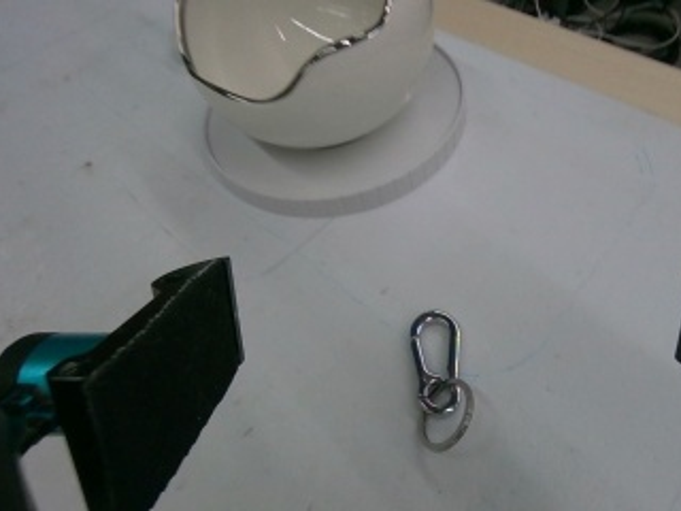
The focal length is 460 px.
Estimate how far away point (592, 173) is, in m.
0.26
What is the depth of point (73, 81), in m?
0.36
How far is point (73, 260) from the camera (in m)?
0.26
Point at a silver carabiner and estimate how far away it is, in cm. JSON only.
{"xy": [433, 380], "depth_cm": 20.2}
